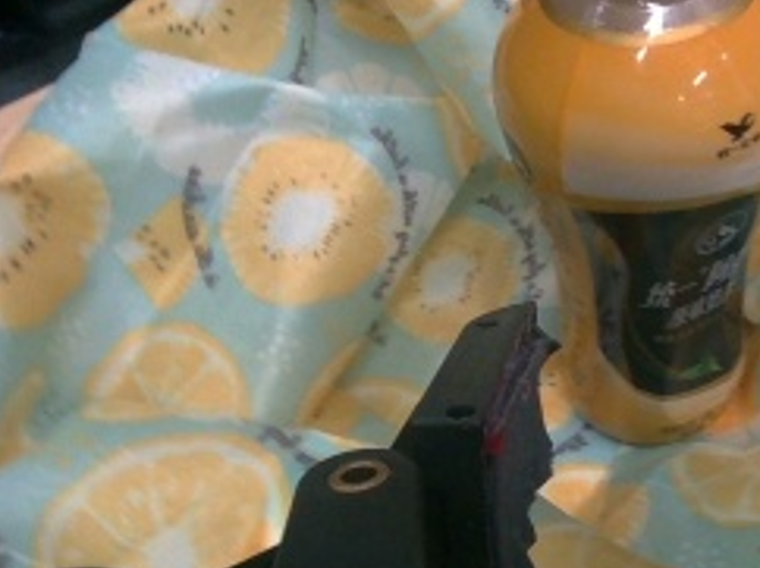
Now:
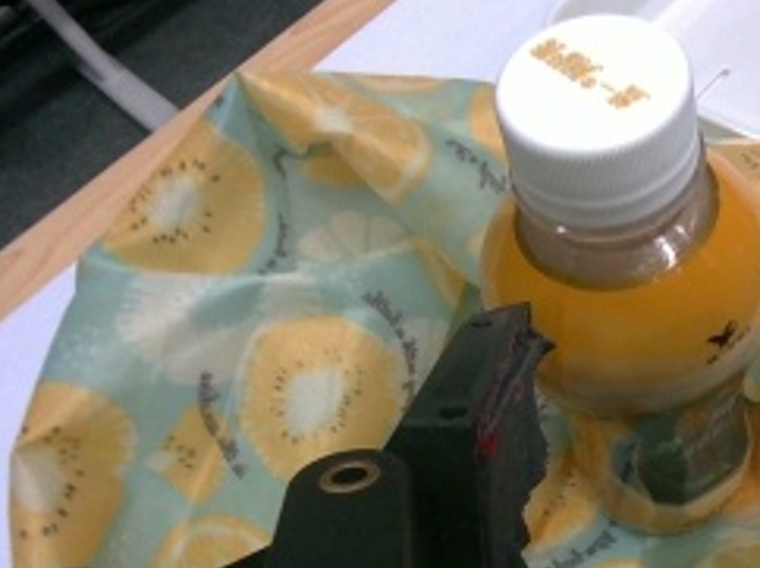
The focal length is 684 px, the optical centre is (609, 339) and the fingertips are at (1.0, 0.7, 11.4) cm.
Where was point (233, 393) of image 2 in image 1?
[220, 200]
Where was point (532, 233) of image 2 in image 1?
out of view
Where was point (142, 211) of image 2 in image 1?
out of view
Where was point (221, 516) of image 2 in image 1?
[183, 324]
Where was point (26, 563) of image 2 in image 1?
out of view
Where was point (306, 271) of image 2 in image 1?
[318, 91]
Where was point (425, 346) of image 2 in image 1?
[426, 202]
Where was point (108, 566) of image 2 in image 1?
[55, 350]
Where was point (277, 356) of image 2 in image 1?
[272, 169]
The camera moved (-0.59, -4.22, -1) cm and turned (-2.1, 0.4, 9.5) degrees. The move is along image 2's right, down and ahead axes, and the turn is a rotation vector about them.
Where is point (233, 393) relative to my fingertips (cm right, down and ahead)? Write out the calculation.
In image 1: (220, 200)
Lens distortion: small
With the camera's turn undone = (220, 200) rotated by (2.1, -0.4, -9.5) degrees = (191, 241)
Shift in y = 241 - 393 = -152 px
Pixels from centre = 241 - 339 = -98 px
Depth = (focal length · move down - pixels from centre · move ahead) / shift = (684 · (-4.22) - (-98) · (-1)) / (-152) = (-2886.48 - 98) / (-152) = -2984.48 / (-152) = 19.6 cm
Right of the camera = (x - centre x) · depth / focal length = (233 - 609) · 19.6 / 684 = -10.8 cm
Down from the camera = (y - centre y) · depth / focal length = (393 - 339) · 19.6 / 684 = 1.5 cm
Offset = (right, down, depth) - fingertips = (-10.8, 1.5, 19.6) - (1.0, 0.7, 11.4) = (-11.8, 0.8, 8.2) cm
Between the fingers? no
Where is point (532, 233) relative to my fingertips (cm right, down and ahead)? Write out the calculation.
In image 1: out of view, so can't triangulate
Estimated depth ≈ 11.9 cm
Right of the camera = (x - centre x) · depth / focal length = (532 - 609) · 11.9 / 684 = -1.3 cm
Down from the camera = (y - centre y) · depth / focal length = (233 - 339) · 11.9 / 684 = -1.8 cm
Offset = (right, down, depth) - fingertips = (-1.3, -1.8, 11.9) - (1.0, 0.7, 11.4) = (-2.3, -2.5, 0.5) cm
Between the fingers? no
